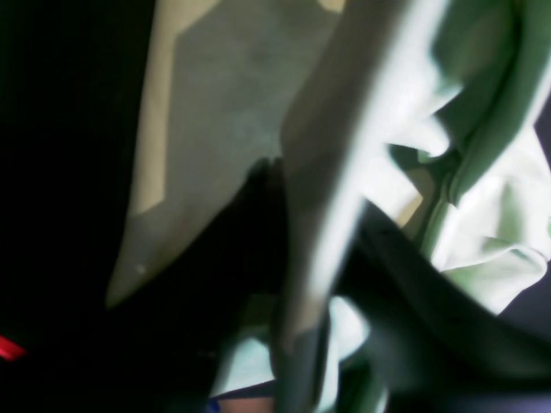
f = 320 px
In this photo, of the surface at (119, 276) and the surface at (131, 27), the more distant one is the surface at (119, 276).
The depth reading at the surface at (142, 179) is 13cm.
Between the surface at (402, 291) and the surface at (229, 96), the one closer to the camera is the surface at (402, 291).
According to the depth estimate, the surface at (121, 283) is 15cm from the camera.
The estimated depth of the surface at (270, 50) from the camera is 13cm.
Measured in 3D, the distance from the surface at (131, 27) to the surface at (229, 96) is 4cm.
